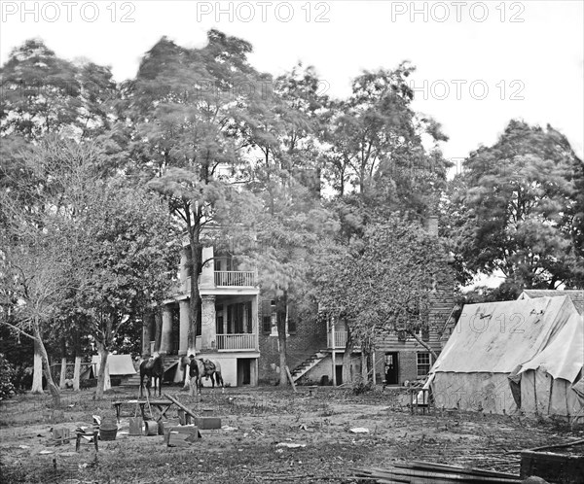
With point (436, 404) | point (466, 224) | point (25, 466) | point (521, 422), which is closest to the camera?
point (25, 466)

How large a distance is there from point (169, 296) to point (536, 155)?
657 inches

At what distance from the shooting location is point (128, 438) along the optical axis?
60.5 feet

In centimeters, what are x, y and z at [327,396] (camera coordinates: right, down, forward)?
(131, 570, 3359)

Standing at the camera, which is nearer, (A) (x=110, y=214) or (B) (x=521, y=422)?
(B) (x=521, y=422)

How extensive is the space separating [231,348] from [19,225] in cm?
1565

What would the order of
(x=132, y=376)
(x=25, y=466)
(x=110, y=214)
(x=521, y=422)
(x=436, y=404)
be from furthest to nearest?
1. (x=132, y=376)
2. (x=110, y=214)
3. (x=436, y=404)
4. (x=521, y=422)
5. (x=25, y=466)

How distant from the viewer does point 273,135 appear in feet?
133

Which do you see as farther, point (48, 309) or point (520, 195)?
point (520, 195)

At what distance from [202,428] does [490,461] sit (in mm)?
7369

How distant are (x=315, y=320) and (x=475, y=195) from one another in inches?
428

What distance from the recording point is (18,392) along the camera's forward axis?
36.1 meters

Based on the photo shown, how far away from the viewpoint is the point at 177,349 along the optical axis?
52.2 m

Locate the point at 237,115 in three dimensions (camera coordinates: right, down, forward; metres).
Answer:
(-2.31, -5.44, 38.97)

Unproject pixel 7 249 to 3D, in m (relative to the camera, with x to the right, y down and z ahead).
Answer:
(-8.91, 0.23, 28.47)

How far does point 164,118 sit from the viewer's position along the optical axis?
38.1m

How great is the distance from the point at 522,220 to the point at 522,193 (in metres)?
1.13

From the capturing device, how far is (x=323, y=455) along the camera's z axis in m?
15.3

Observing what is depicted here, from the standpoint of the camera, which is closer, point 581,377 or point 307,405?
point 581,377

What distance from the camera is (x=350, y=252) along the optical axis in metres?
38.2

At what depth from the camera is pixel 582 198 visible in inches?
1330

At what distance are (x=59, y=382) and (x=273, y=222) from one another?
46.3 feet

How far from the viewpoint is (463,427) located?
20766 mm
